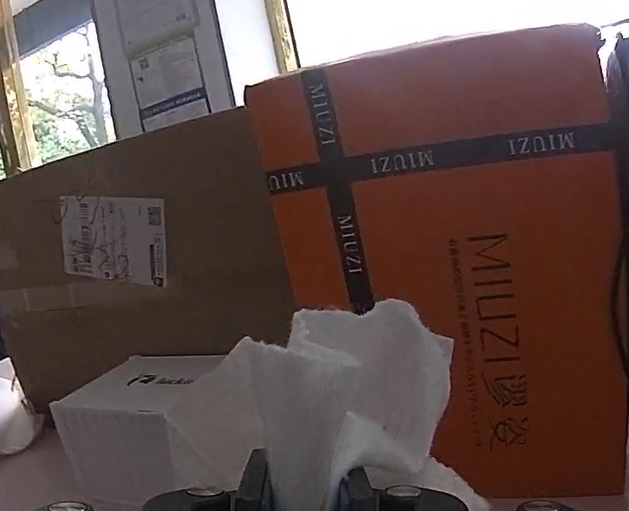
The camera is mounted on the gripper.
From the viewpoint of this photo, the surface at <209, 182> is 47.1 cm away.
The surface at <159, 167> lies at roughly 49.1 cm from the camera.
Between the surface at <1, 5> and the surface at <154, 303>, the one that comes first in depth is the surface at <154, 303>.
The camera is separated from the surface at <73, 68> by 289.6 cm.
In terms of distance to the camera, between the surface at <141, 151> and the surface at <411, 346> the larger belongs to the surface at <141, 151>.
